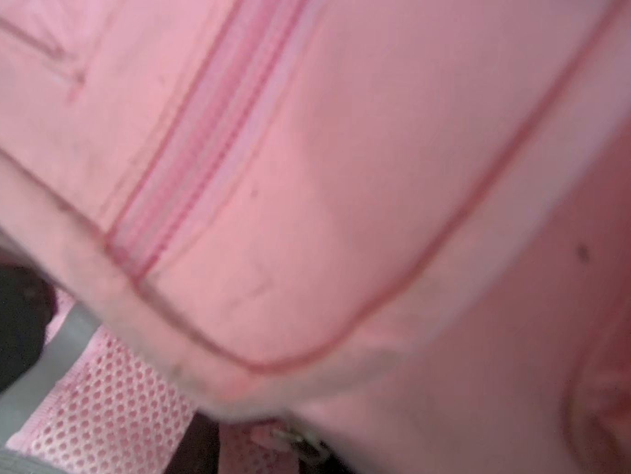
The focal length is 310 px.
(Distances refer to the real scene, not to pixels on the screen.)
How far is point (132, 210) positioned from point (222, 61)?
0.030 metres

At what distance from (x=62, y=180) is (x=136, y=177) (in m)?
0.016

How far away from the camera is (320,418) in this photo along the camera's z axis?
0.067m

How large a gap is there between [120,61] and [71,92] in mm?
11

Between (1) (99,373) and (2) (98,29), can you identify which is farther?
(1) (99,373)

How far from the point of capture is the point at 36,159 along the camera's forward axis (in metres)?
0.052

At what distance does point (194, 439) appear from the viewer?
69 millimetres

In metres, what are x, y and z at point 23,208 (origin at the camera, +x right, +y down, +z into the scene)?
(-0.056, -0.005, 0.050)

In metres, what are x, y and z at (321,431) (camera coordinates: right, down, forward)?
(0.001, 0.040, 0.070)

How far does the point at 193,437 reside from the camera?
0.069 m

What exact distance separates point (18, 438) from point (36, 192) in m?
0.088

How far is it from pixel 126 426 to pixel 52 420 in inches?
0.93

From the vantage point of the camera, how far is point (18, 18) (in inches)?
1.99

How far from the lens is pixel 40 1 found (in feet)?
0.163

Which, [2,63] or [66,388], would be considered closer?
[2,63]

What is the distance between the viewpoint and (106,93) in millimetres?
51

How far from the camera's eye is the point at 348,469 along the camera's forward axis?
0.221 ft

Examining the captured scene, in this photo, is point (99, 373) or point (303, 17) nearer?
point (303, 17)

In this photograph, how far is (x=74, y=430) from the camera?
0.292ft

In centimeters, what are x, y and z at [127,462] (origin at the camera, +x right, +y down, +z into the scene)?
(-6.3, 7.1, 9.4)

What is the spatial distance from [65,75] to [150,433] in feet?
0.336
